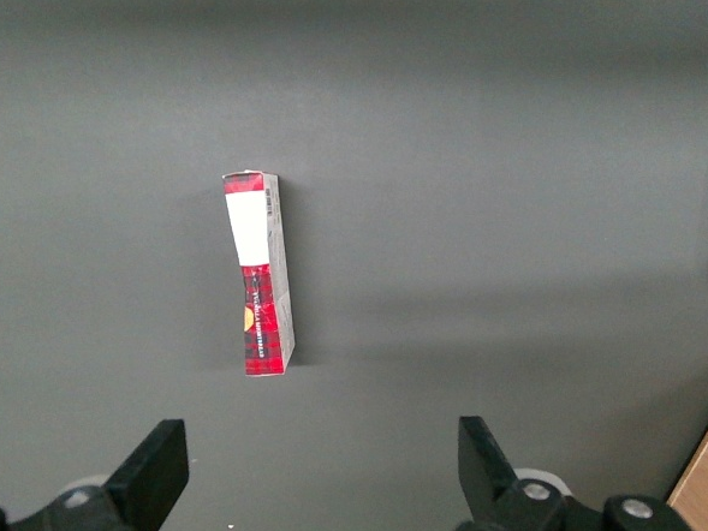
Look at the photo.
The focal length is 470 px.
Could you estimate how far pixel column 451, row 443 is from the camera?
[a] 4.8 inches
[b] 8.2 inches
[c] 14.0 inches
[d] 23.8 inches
d
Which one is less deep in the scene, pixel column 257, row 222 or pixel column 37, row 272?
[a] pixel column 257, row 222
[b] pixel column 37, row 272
a
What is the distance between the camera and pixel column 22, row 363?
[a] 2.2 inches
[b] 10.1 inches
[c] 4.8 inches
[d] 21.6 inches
d
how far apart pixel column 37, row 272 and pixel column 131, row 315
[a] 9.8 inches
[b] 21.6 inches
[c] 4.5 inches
c
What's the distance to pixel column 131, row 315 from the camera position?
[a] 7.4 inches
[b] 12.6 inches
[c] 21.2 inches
c
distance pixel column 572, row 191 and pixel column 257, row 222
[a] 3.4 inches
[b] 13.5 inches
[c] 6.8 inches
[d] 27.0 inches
b
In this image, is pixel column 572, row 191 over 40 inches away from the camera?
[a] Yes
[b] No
b
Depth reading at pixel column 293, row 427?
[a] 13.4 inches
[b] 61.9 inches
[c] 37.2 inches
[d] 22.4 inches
d
